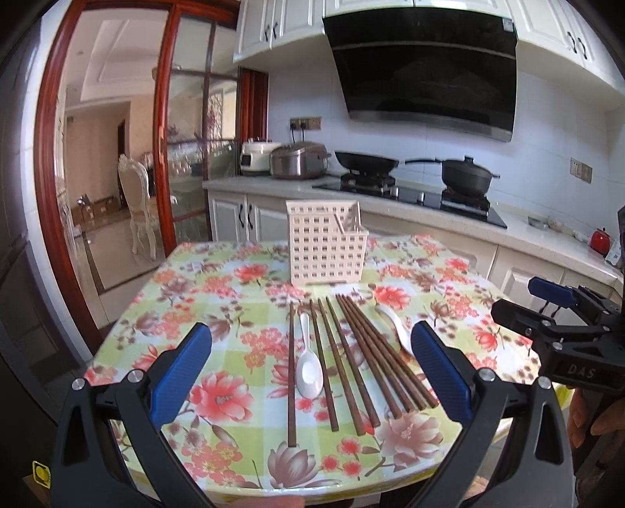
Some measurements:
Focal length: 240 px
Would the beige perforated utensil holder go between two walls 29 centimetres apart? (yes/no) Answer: Yes.
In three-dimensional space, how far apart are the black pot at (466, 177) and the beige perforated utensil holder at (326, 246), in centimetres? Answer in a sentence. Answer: They're about 71.3 centimetres apart.
